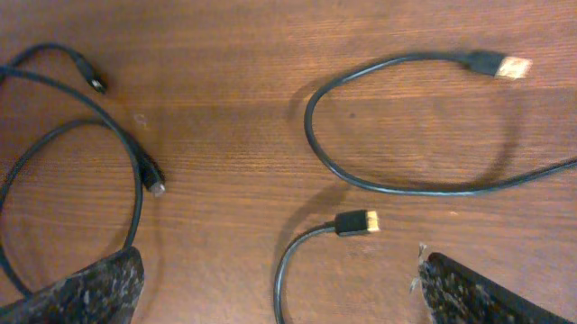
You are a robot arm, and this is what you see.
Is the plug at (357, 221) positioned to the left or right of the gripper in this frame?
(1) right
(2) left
1

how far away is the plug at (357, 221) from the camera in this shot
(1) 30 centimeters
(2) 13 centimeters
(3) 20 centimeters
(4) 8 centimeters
3

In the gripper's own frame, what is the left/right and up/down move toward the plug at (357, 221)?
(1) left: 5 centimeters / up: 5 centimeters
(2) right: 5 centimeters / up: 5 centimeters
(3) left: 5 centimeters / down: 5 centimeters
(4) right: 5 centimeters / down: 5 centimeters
4

